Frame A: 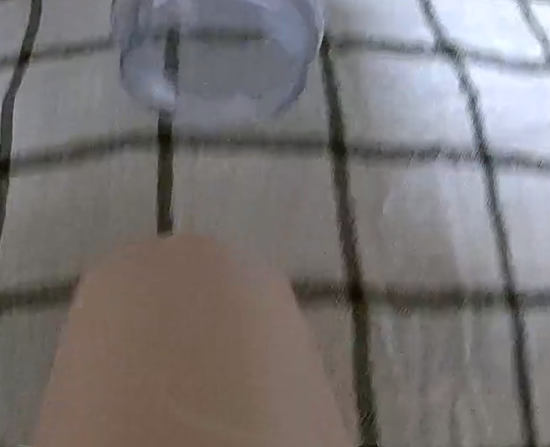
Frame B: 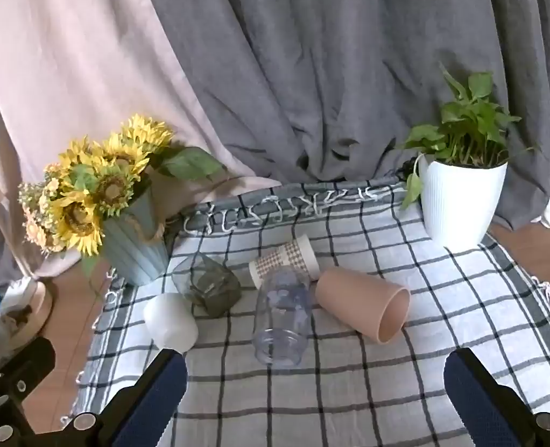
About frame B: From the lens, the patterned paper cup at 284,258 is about 46.0 cm away.
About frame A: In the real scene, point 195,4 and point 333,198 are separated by 7.7 cm, point to point.
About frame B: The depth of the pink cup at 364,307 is 36.4 cm.
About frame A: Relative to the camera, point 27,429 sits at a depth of 13.6 cm.
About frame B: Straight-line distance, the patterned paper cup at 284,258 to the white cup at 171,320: 17.7 cm.
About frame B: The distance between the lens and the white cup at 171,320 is 40.7 cm.
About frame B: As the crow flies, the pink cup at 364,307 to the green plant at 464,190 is 21.9 cm.
